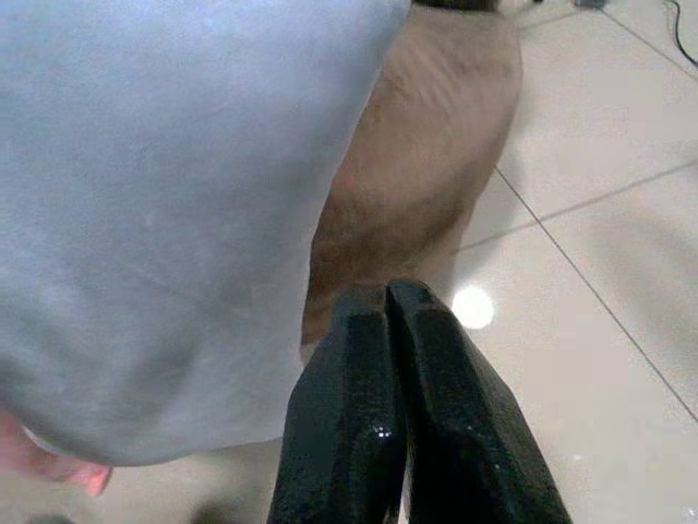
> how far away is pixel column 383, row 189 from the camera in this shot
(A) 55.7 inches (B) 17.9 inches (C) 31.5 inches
B
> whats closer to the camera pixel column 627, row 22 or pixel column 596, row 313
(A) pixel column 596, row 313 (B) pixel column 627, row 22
A
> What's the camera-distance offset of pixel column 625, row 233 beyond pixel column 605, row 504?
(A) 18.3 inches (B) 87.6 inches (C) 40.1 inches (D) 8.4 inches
D
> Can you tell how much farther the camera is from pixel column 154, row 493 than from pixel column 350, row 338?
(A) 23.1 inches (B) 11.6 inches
A
